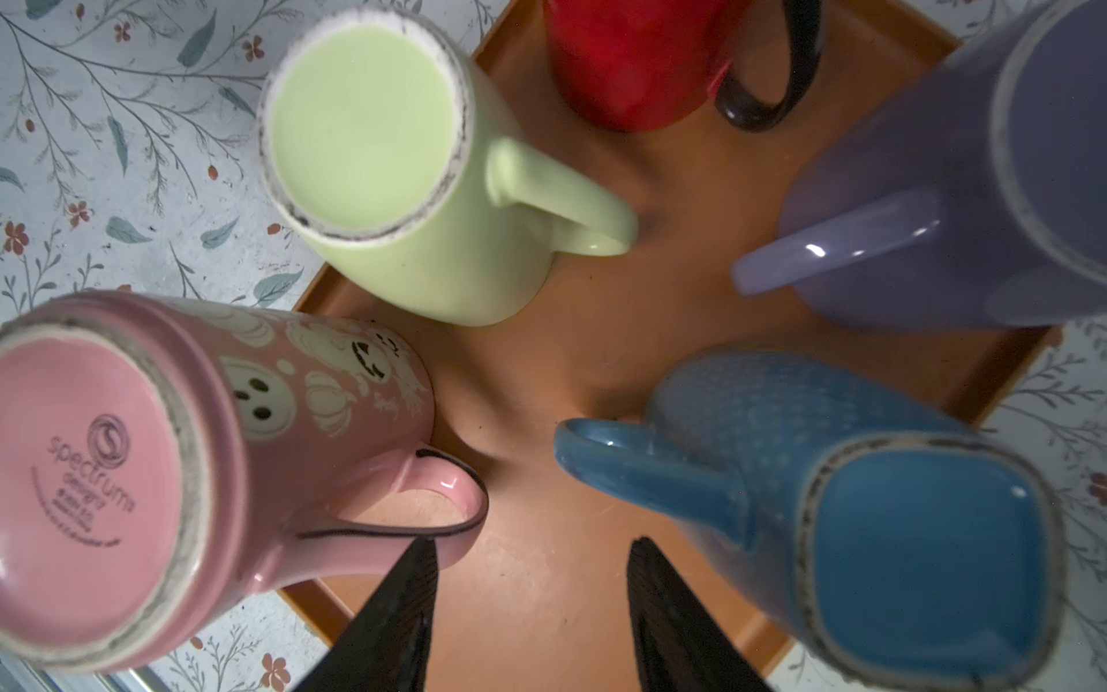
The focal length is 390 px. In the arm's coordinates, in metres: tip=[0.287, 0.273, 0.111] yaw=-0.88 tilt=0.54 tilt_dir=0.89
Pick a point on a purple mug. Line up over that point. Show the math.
Purple mug: pixel (943, 217)
Going straight down, the gripper lands at: (553, 460)
Error right in the image ≈ 0.110 m
Error up in the image ≈ 0.080 m
Image right, in the arm's axes = (cos(yaw), sin(yaw)) = (cos(-0.88), sin(-0.88)) = (0.637, -0.771)
Image up, in the arm's axes = (-sin(yaw), cos(yaw)) = (0.771, 0.637)
Move = error right × image right + error up × image up = 0.110 × (0.637, -0.771) + 0.080 × (0.771, 0.637) = (0.132, -0.034) m
Goal = tip + move = (0.287, 0.273) + (0.132, -0.034) = (0.419, 0.239) m
Distance to move = √(0.132² + (-0.034)²) = 0.136 m
Already lined up (within 0.02 m)? 0.136 ≥ 0.02, so no
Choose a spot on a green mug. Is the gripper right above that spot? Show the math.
Green mug: pixel (409, 183)
Going straight down, the gripper lands at: (553, 460)
Error right in the image ≈ -0.028 m
Error up in the image ≈ 0.085 m
Image right, in the arm's axes = (cos(yaw), sin(yaw)) = (cos(-0.88), sin(-0.88)) = (0.637, -0.771)
Image up, in the arm's axes = (-sin(yaw), cos(yaw)) = (0.771, 0.637)
Move = error right × image right + error up × image up = -0.028 × (0.637, -0.771) + 0.085 × (0.771, 0.637) = (0.048, 0.076) m
Goal = tip + move = (0.287, 0.273) + (0.048, 0.076) = (0.335, 0.349) m
Distance to move = √(0.048² + 0.076²) = 0.090 m
Lined up (within 0.02 m)? 0.090 ≥ 0.02, so no
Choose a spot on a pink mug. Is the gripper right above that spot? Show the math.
Pink mug: pixel (190, 419)
Going straight down, the gripper lands at: (553, 460)
Error right in the image ≈ -0.072 m
Error up in the image ≈ 0.034 m
Image right, in the arm's axes = (cos(yaw), sin(yaw)) = (cos(-0.88), sin(-0.88)) = (0.637, -0.771)
Image up, in the arm's axes = (-sin(yaw), cos(yaw)) = (0.771, 0.637)
Move = error right × image right + error up × image up = -0.072 × (0.637, -0.771) + 0.034 × (0.771, 0.637) = (-0.020, 0.077) m
Goal = tip + move = (0.287, 0.273) + (-0.020, 0.077) = (0.267, 0.350) m
Distance to move = √((-0.020)² + 0.077²) = 0.080 m
Lined up (within 0.02 m)? 0.080 ≥ 0.02, so no
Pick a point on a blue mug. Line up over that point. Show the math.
Blue mug: pixel (874, 522)
Going straight down, the gripper lands at: (553, 460)
Error right in the image ≈ 0.072 m
Error up in the image ≈ 0.013 m, ignoring height (the point only appears below the landing spot because of the viewpoint)
Image right, in the arm's axes = (cos(yaw), sin(yaw)) = (cos(-0.88), sin(-0.88)) = (0.637, -0.771)
Image up, in the arm's axes = (-sin(yaw), cos(yaw)) = (0.771, 0.637)
Move = error right × image right + error up × image up = 0.072 × (0.637, -0.771) + 0.013 × (0.771, 0.637) = (0.056, -0.047) m
Goal = tip + move = (0.287, 0.273) + (0.056, -0.047) = (0.343, 0.226) m
Distance to move = √(0.056² + (-0.047)²) = 0.073 m
Already lined up (within 0.02 m)? 0.073 ≥ 0.02, so no
